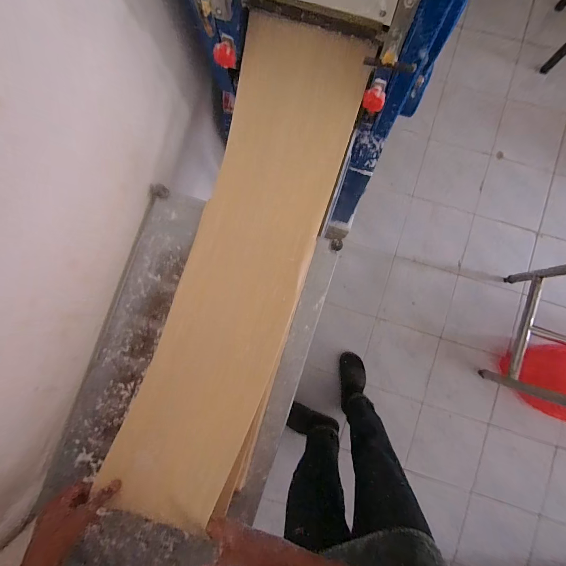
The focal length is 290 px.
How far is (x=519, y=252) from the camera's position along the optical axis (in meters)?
1.311

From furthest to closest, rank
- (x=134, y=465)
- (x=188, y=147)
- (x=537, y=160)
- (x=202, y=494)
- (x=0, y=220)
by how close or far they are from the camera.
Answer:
(x=537, y=160), (x=188, y=147), (x=134, y=465), (x=202, y=494), (x=0, y=220)

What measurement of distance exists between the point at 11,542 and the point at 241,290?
22.28 inches

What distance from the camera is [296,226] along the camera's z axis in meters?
0.548

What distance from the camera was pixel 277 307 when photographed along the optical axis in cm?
54.1

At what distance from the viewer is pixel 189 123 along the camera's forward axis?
2.135ft

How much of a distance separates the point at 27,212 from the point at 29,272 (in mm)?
82

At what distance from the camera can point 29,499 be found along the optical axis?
0.500 meters

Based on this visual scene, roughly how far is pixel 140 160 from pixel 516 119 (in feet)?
5.792

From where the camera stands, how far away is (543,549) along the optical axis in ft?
3.864

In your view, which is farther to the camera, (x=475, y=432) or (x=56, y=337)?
(x=475, y=432)

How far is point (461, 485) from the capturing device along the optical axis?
1.194 meters

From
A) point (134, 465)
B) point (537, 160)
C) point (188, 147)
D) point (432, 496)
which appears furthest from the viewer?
point (537, 160)

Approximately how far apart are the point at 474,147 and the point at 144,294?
1.596 meters

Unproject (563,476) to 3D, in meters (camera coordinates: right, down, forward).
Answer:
(1.240, 0.856, 1.189)

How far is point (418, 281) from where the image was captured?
1.319 metres

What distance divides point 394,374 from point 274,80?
3.896ft

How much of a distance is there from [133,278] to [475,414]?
4.815 feet

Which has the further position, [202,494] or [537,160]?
[537,160]

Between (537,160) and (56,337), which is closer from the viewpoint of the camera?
(56,337)

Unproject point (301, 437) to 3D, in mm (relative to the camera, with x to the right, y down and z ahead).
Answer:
(79, 624, 1135)

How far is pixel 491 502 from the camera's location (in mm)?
1200

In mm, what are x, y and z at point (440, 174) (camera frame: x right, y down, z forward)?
(758, -519, 1370)
